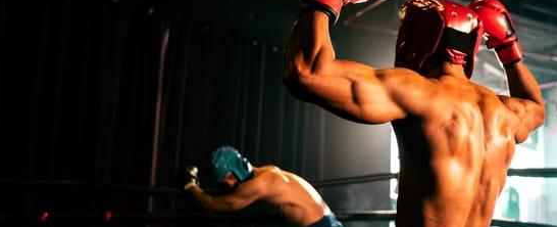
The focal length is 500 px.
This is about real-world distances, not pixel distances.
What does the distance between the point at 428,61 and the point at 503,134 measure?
31cm

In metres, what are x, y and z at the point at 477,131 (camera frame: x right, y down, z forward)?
(0.55, 0.05, 1.38)

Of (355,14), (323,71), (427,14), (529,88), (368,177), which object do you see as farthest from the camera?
(355,14)

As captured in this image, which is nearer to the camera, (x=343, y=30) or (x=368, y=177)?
(x=368, y=177)

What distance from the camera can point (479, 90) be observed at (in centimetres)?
150

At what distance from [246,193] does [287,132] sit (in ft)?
10.6

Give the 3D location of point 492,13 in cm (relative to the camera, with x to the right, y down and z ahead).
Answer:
(75, -35, 176)

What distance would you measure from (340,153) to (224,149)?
3.63 m

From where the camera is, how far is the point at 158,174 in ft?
16.4

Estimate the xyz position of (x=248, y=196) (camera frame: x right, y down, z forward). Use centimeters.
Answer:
(-17, 48, 286)

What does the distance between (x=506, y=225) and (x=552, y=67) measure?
28.9ft

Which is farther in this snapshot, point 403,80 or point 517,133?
point 517,133

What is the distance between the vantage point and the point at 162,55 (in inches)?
198

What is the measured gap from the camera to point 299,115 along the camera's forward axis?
6.17 meters

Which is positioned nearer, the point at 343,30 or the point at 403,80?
the point at 403,80

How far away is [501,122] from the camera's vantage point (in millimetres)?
1484

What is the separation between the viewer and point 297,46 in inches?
46.6

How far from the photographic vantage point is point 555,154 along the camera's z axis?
10764mm

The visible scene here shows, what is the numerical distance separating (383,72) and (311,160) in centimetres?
498

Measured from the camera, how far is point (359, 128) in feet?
21.6

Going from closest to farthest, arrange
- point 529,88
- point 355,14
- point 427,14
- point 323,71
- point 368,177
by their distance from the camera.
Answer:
point 323,71
point 427,14
point 529,88
point 368,177
point 355,14

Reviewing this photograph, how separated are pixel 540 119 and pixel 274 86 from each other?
447 cm

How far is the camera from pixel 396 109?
1251 mm
